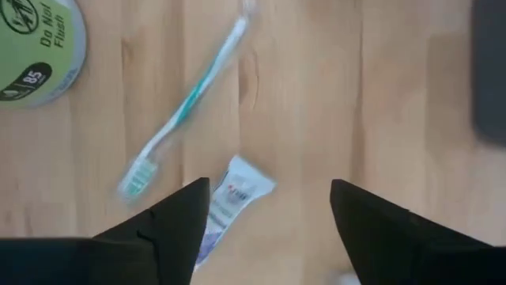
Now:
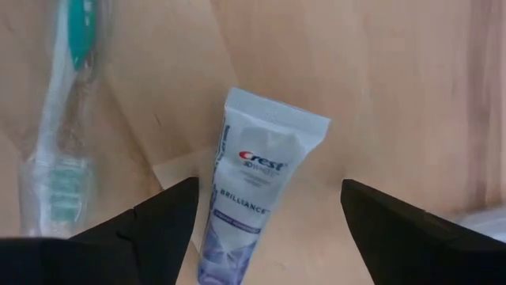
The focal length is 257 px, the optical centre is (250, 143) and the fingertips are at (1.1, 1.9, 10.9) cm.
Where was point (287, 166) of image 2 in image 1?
[248, 197]
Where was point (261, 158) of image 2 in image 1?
[238, 190]
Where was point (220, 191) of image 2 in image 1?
[213, 201]
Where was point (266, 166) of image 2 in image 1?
[239, 196]
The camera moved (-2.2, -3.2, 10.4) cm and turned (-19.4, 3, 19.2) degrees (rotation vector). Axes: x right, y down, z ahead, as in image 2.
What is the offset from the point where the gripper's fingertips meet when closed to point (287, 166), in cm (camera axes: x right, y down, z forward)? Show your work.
Same point in image 1: (248, 197)
Lens distortion: small
With the camera's turn undone = (248, 197) rotated by (19.4, -3, -19.2) degrees = (238, 111)
Parallax in y = 111 - 166 = -55 px
Pixels from centre = 111 - 143 = -32 px
Depth = (focal length × move down - pixels from centre × move ahead) / parallax = (257 × (-3.2) - (-32) × 10.4) / (-55) = (-822.4 - (-332.8)) / (-55) = -489.6 / (-55) = 8.9 cm
Right of the camera = (x - centre x) × depth / focal length = (287 - 250) × 8.9 / 257 = 1.3 cm
Down from the camera = (y - centre y) × depth / focal length = (166 - 143) × 8.9 / 257 = 0.8 cm
From the fingertips = (right, down, depth) - fingertips = (1.3, 0.8, 8.9) - (1.1, 1.9, 10.9) = (0.2, -1.1, -2.0) cm
Between the fingers? maybe
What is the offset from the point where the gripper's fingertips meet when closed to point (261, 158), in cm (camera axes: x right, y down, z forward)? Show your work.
Same point in image 1: (238, 190)
Lens distortion: small
With the camera's turn undone = (238, 190) rotated by (19.4, -3, -19.2) degrees = (226, 107)
Parallax in y = 107 - 158 = -51 px
Pixels from centre = 107 - 143 = -36 px
Depth = (focal length × move down - pixels from centre × move ahead) / parallax = (257 × (-3.2) - (-36) × 10.4) / (-51) = (-822.4 - (-374.4)) / (-51) = -448 / (-51) = 8.8 cm
Right of the camera = (x - centre x) × depth / focal length = (261 - 250) × 8.8 / 257 = 0.4 cm
Down from the camera = (y - centre y) × depth / focal length = (158 - 143) × 8.8 / 257 = 0.5 cm
From the fingertips = (right, down, depth) - fingertips = (0.4, 0.5, 8.8) - (1.1, 1.9, 10.9) = (-0.7, -1.4, -2.1) cm
Between the fingers? no
